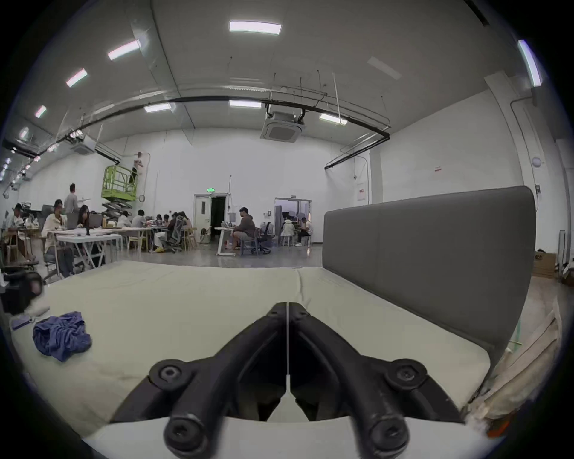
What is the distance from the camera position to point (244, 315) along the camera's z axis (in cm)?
61.9

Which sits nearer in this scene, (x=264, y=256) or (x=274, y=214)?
(x=264, y=256)

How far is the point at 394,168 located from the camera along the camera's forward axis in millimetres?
6359

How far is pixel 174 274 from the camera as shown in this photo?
101.7 cm

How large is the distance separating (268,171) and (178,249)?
188.29 inches

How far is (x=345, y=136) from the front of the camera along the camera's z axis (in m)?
7.02

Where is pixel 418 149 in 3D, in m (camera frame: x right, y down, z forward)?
(5.227, -3.185, 4.891)

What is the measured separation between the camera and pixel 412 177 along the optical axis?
214.55 inches

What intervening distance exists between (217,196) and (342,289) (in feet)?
22.23

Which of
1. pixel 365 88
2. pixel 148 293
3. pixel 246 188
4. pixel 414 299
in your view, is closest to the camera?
pixel 414 299

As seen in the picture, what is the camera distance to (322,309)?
694mm

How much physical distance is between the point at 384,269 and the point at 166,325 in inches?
38.71

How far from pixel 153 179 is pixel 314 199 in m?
7.45

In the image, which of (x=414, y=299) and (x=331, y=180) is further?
(x=331, y=180)

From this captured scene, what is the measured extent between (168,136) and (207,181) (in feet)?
10.52

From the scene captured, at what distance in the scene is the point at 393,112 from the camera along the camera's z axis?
454.6cm

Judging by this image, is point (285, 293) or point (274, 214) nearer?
point (285, 293)

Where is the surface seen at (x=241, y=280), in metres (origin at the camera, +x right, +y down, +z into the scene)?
(-0.302, 0.333, 1.065)

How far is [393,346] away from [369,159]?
831.7 cm

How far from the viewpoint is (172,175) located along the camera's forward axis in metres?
6.04

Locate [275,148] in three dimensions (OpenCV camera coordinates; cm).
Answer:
(-51.7, -365.1, 712.7)

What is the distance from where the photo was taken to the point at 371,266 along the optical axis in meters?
0.85

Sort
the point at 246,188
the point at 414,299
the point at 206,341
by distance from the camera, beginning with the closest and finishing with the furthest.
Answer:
the point at 206,341
the point at 414,299
the point at 246,188
